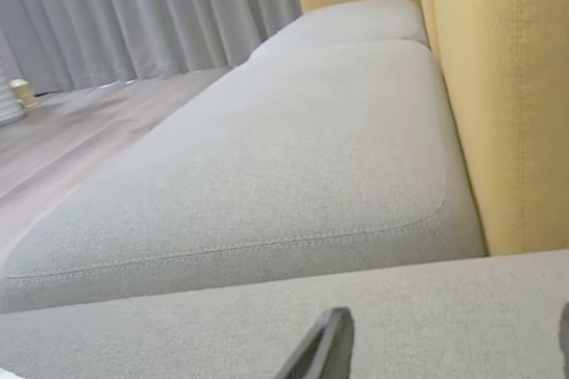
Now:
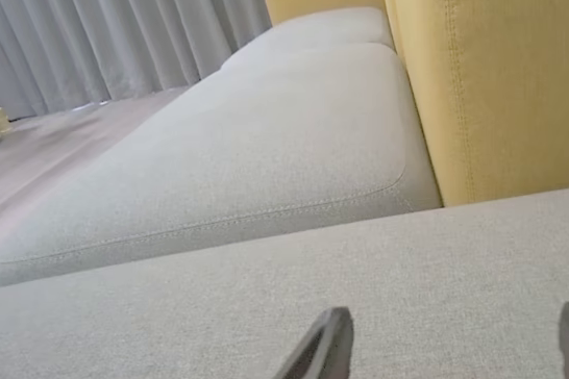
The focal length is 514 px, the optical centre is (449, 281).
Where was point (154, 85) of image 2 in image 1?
[181, 67]
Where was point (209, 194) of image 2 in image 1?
[233, 214]
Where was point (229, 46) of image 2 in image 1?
[258, 30]
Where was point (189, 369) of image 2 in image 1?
out of view
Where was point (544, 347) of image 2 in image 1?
out of view
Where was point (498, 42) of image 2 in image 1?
out of view
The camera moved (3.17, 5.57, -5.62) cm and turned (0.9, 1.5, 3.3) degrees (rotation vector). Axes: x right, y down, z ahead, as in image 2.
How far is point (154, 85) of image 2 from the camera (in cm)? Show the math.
In image 1: (181, 67)
Lens distortion: small
Corrected for the turn = (181, 67) rotated by (-0.9, -1.5, -3.3) degrees = (154, 90)
Parallax in y = 90 - 85 = 5 px, too small to triangulate
Estimated depth ~ 342.2 cm
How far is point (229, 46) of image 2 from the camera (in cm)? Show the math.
In image 1: (258, 30)
Lens distortion: small
Corrected for the turn = (258, 30) rotated by (-0.9, -1.5, -3.3) degrees = (230, 49)
Parallax in y = 49 - 46 = 3 px, too small to triangulate
Estimated depth ~ 337.0 cm
